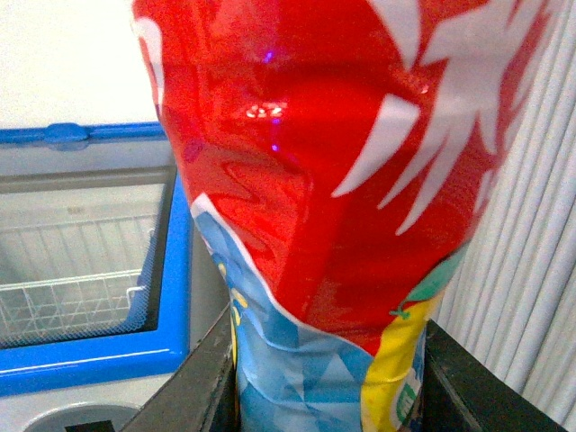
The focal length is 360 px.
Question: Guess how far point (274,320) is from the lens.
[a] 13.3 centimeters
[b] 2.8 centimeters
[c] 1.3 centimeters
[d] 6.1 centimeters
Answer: d

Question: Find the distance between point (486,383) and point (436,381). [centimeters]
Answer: 1.0 centimeters

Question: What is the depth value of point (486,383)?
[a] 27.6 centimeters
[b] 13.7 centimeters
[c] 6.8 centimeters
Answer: c

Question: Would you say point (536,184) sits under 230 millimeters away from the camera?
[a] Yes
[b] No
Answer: b

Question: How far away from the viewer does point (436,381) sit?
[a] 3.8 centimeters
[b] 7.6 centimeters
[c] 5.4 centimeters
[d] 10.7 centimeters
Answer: b

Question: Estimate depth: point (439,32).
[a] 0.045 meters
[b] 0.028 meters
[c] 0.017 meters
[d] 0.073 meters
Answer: a

